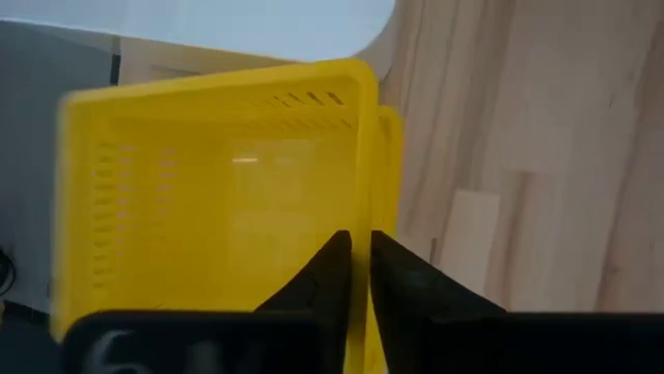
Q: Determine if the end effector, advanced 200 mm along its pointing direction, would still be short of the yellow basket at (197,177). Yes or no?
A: no
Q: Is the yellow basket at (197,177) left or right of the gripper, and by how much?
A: 90 mm left
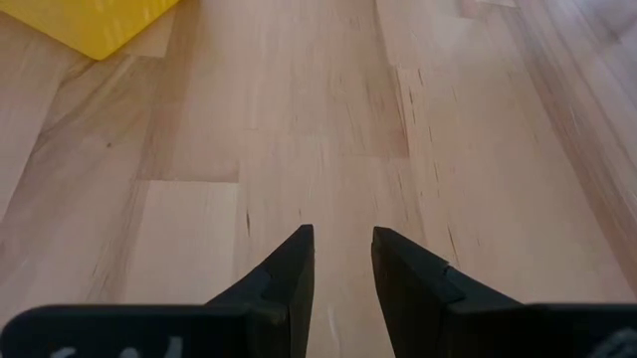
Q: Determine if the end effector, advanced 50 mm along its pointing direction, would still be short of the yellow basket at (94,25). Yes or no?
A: yes
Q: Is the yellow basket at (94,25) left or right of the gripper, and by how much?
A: 118 mm left
